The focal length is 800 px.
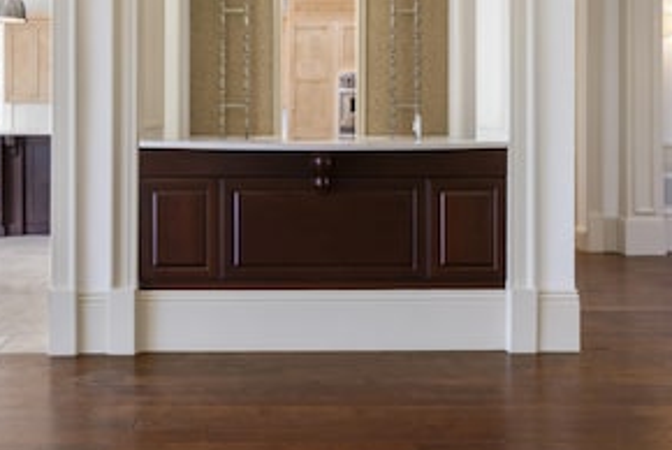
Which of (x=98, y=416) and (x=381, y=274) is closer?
(x=98, y=416)

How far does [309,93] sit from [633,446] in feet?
15.7

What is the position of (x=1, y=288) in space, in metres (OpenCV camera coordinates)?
(-2.33, 0.43, 5.59)

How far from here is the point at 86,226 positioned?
3954 millimetres

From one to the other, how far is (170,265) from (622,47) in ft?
15.5

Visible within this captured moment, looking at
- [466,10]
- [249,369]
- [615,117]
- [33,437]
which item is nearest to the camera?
[33,437]

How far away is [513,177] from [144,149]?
1.87 m

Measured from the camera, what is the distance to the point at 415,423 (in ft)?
10.4

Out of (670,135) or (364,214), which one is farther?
(670,135)

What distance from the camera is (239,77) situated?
247 inches

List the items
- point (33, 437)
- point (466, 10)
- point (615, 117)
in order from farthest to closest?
point (615, 117) → point (466, 10) → point (33, 437)

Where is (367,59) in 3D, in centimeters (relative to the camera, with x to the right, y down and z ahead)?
(25, -133, 625)

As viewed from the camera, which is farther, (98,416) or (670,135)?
(670,135)

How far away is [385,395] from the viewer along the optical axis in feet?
11.4

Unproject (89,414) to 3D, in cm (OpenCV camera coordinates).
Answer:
(-97, 73, 323)

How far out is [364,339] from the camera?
4157mm

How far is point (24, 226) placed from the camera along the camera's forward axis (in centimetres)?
815

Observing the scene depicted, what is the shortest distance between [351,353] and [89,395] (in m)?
1.29

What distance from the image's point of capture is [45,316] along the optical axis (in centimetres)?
485

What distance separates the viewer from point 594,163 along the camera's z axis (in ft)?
23.4

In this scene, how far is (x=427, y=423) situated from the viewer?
3.17 meters

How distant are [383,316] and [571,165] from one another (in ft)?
4.01

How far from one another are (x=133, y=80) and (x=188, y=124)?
242cm
